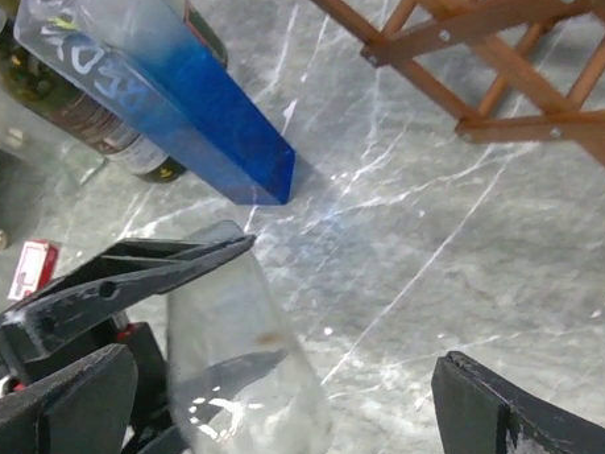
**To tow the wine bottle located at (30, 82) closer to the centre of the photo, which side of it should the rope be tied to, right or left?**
right

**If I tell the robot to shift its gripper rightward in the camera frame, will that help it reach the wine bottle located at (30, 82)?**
no

